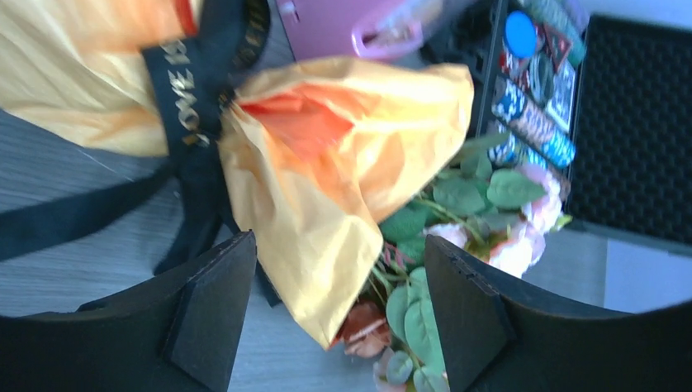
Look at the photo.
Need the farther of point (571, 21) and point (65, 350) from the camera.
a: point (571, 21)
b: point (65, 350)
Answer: a: point (571, 21)
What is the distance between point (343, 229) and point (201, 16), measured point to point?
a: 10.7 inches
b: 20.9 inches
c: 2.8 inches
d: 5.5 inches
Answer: d: 5.5 inches
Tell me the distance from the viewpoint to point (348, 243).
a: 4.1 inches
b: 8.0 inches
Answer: b: 8.0 inches
